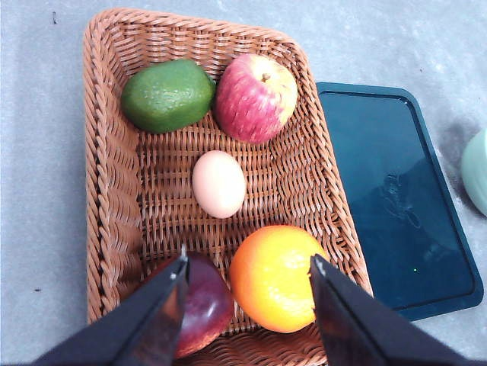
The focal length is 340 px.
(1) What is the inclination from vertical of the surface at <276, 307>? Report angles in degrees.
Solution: 50 deg
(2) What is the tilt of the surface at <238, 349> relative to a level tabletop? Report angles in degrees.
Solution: 66 deg
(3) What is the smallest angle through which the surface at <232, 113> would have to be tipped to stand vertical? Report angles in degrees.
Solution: 9 deg
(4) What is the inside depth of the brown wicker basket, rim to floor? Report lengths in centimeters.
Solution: 5.4 cm
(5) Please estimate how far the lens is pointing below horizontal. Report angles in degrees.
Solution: 61 deg
